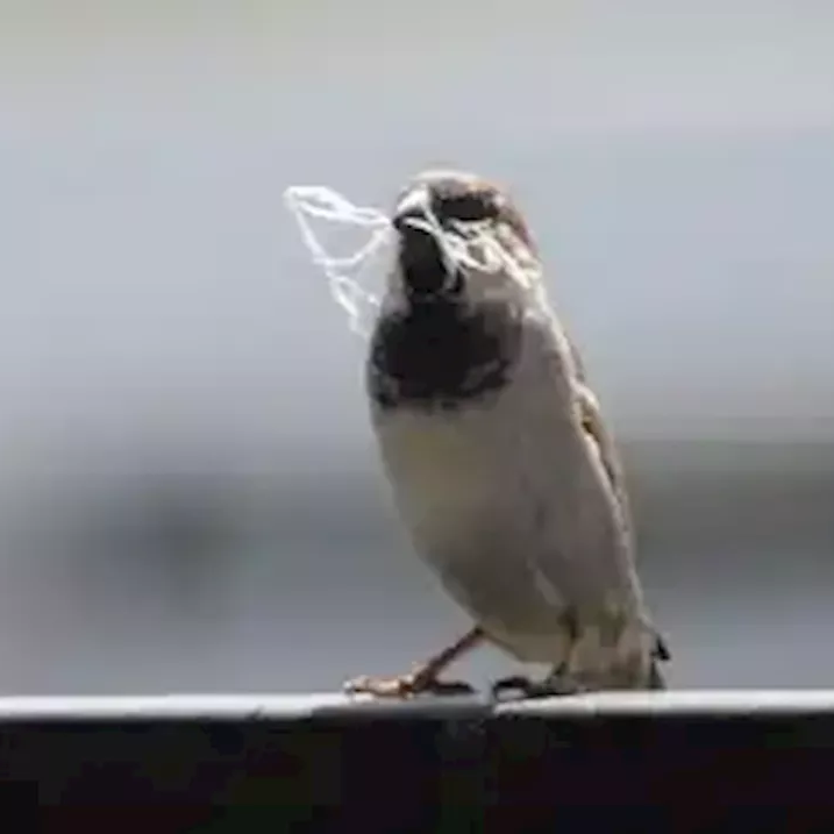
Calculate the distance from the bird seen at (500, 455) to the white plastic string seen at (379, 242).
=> 6.1 centimetres
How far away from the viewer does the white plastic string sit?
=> 82.5 centimetres
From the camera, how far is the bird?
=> 86.0 centimetres
